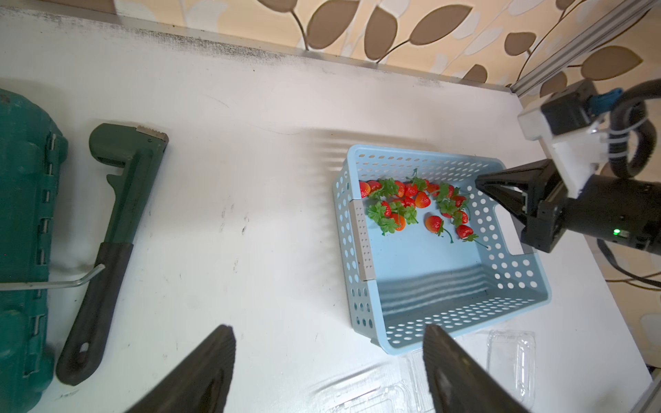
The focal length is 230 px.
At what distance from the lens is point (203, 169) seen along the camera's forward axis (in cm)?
28.3

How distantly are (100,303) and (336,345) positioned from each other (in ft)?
0.771

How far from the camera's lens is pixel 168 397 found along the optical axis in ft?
0.198

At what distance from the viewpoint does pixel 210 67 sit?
1.083ft

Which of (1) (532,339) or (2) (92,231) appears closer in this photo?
(2) (92,231)

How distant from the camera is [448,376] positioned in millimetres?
76

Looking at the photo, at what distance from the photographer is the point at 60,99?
24.9 centimetres

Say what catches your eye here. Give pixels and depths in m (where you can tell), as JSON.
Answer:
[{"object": "green wrench", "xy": [117, 215], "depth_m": 0.224}, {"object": "bent metal key", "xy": [53, 283]}, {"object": "basket", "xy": [361, 243], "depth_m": 0.241}, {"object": "dark green tool case", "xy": [24, 215]}]

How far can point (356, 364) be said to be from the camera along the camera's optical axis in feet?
0.914

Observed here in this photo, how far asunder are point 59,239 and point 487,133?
0.739 m

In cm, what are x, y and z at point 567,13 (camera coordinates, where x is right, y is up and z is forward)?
(52.5, 39.4, 50.6)

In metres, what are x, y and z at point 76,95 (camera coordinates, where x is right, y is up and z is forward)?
(-0.282, 0.114, 0.256)

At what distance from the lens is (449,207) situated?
398 mm

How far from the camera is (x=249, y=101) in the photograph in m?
0.336

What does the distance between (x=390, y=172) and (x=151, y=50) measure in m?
0.362

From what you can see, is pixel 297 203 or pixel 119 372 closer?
pixel 119 372

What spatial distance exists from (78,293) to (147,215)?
8.2cm

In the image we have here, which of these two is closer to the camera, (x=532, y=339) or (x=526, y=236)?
(x=526, y=236)
